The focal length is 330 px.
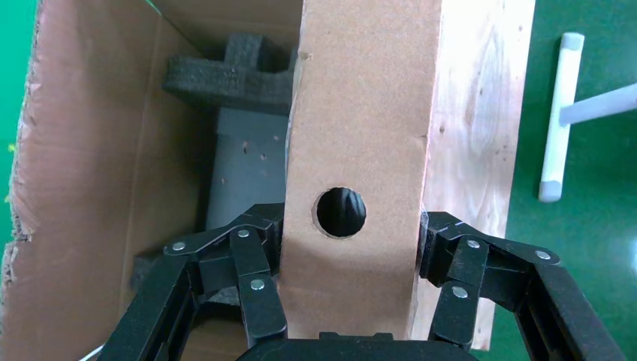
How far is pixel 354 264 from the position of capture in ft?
0.400

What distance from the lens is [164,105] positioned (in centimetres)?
41.4

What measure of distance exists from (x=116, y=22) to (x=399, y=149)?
0.341 meters

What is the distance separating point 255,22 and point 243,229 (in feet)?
1.173

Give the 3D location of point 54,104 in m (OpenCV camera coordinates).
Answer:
(-0.221, -0.066, 0.269)

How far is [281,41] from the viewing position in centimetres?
42.9

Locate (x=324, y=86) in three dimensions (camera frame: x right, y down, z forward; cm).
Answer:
(0.1, -3.6, 12.0)

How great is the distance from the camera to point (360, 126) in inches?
4.69

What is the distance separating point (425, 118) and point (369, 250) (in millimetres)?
52

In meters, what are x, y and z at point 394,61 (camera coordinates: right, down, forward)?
(0.026, -0.044, 0.117)

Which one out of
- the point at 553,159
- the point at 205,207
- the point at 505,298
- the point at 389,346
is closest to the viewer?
the point at 389,346

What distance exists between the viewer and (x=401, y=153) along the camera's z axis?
11.8cm

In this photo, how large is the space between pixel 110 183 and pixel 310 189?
0.308 meters

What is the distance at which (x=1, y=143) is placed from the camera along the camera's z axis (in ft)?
1.456

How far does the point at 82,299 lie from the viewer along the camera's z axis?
0.319 metres

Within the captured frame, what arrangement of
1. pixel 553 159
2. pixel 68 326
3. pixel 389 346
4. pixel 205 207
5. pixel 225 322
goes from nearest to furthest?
pixel 389 346, pixel 68 326, pixel 225 322, pixel 205 207, pixel 553 159

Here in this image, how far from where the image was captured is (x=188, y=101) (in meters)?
0.450

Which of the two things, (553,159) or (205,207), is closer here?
(205,207)

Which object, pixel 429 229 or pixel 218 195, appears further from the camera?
pixel 218 195

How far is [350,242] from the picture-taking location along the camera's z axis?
0.121 m

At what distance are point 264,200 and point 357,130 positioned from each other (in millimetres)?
384

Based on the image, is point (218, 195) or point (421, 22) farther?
point (218, 195)

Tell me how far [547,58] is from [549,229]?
0.434 meters
